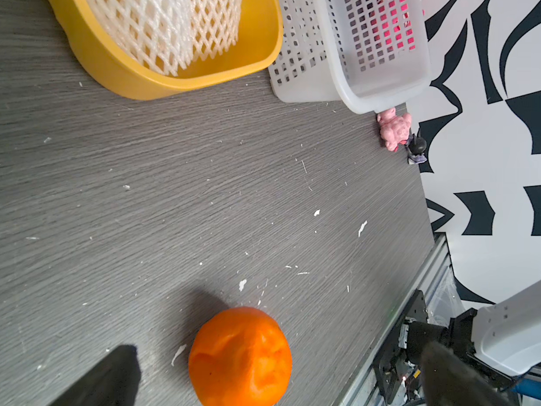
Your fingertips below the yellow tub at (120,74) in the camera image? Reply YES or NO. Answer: YES
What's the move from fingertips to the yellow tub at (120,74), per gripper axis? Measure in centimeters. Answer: 8.8 centimeters to the left, 7.1 centimeters up, 12.0 centimeters forward
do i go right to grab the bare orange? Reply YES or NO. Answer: NO
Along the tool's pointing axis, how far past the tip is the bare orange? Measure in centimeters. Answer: 7.3 centimeters
